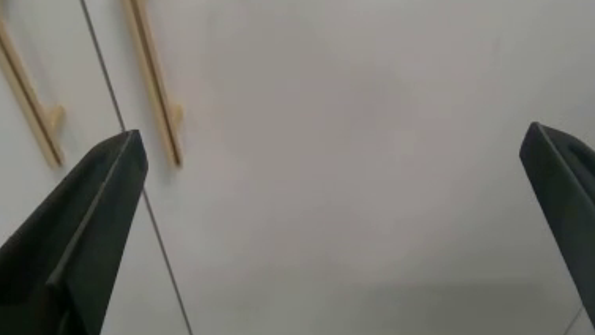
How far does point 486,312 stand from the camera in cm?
53.2

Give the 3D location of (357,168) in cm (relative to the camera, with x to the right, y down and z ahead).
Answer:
(4.5, 0.0, 37.3)

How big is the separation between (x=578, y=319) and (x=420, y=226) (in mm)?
265

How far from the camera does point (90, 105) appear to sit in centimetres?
33.1

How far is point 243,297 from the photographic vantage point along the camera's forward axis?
0.51 metres

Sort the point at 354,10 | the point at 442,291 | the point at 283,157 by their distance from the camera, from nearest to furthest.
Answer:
the point at 354,10
the point at 283,157
the point at 442,291

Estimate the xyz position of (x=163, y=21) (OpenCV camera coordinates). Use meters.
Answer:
(-0.074, -0.082, 0.285)

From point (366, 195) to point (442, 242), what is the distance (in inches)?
3.76

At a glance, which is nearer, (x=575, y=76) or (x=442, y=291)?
(x=575, y=76)

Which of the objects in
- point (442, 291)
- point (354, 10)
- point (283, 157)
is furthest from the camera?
point (442, 291)

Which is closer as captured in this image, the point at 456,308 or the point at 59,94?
the point at 59,94

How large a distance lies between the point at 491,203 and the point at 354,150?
5.03 inches

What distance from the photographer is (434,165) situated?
1.215 ft

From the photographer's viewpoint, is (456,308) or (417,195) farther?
(456,308)

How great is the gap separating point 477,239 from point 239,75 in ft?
0.84

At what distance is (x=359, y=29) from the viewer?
0.29 m

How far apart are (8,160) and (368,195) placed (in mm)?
267

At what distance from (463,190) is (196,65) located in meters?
0.22

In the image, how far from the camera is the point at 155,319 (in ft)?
1.78

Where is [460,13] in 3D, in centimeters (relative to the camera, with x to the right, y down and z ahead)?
(9.1, -8.6, 28.2)

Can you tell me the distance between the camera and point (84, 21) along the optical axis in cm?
28.6

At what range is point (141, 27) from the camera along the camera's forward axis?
0.26 metres

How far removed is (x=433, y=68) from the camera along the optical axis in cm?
30.9
